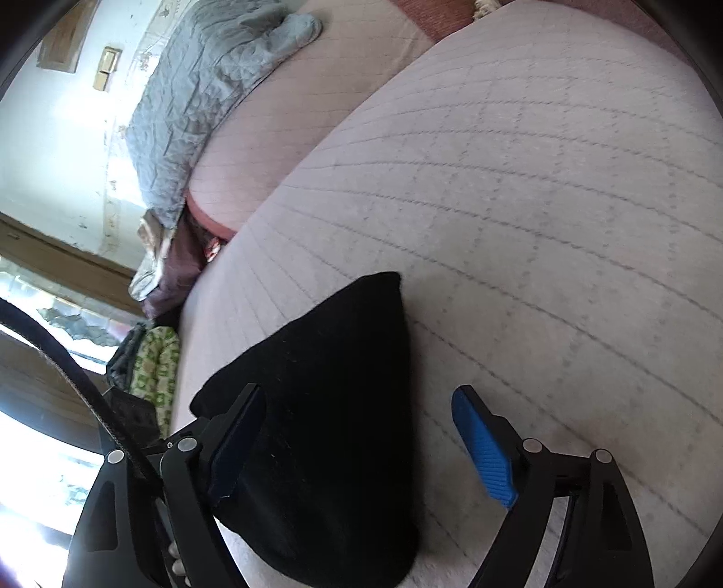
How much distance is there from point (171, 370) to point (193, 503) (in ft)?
2.75

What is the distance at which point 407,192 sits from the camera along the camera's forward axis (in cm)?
19.0

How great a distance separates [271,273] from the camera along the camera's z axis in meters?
0.34

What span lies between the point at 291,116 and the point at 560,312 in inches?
19.92

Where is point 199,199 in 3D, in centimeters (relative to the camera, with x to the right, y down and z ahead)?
(-40.4, -28.5, 58.9)

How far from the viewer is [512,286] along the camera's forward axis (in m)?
0.11

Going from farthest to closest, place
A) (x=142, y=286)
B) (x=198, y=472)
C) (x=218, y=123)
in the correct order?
(x=142, y=286)
(x=218, y=123)
(x=198, y=472)

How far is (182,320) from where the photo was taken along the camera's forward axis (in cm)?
82.7

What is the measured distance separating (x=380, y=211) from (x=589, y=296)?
0.530ft

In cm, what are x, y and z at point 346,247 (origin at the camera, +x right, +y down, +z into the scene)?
(-0.8, -5.2, 22.6)

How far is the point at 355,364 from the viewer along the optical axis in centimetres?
12.5

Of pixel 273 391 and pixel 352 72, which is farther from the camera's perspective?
pixel 352 72

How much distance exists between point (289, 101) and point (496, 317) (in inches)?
19.04

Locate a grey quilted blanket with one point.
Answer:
(204,91)

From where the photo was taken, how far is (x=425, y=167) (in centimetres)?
18.3

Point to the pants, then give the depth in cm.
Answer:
(326,430), 12.0 cm

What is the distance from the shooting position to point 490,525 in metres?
0.08

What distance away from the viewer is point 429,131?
194 mm

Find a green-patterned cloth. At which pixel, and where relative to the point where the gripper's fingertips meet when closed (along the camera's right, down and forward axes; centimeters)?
(154,367), offset (-61.0, 13.3, 53.1)

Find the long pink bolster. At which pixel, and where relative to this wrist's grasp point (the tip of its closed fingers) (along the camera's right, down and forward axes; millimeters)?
(280, 136), offset (-144, -363, 304)

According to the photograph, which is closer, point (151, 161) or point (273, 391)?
point (273, 391)
